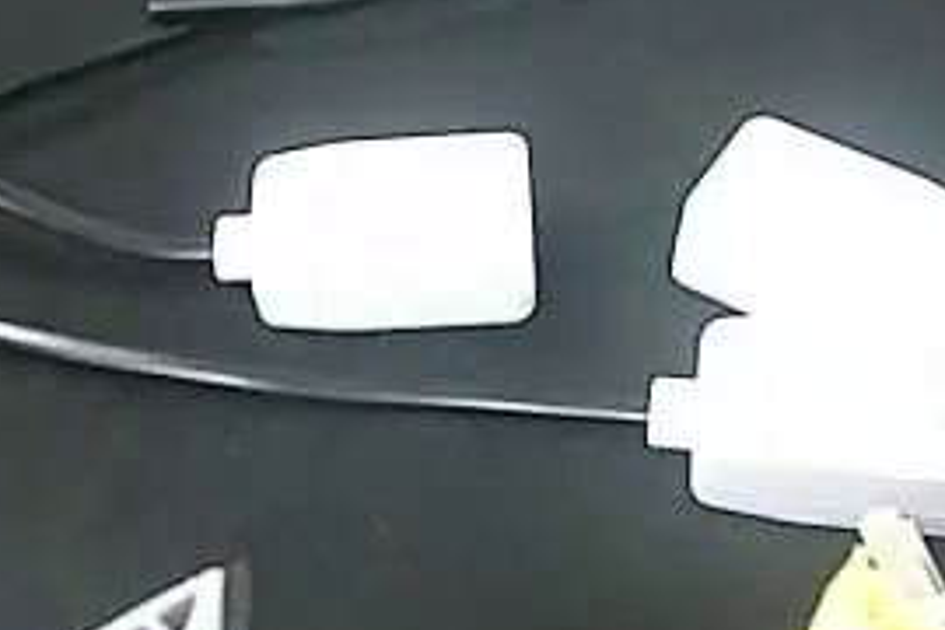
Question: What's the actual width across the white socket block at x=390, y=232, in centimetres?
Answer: 3.2 centimetres or so.

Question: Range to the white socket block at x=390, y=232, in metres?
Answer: About 0.265 metres.

